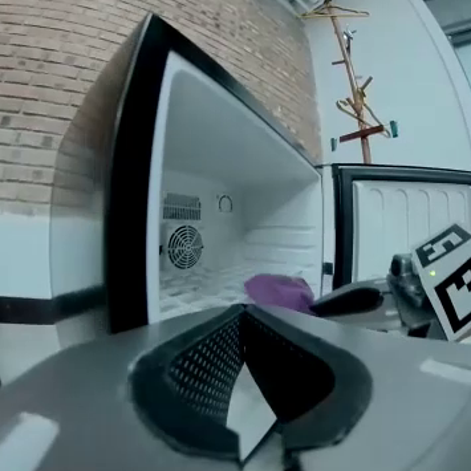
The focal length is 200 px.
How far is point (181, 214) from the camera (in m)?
0.368
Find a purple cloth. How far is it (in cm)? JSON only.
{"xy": [289, 293], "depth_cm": 21.9}
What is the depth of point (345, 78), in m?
1.392
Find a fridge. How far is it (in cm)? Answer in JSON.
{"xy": [183, 194], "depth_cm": 37.4}
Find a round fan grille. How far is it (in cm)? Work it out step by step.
Location: (186, 242)
Edges: (185, 226), (185, 268)
Apparent size = 268 - 226 = 42 px
True size: about 8.0 cm
Distance from the camera = focal length * true size / apparent size = 200 * 8.0 / 42 = 38.1 cm
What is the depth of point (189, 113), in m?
0.170
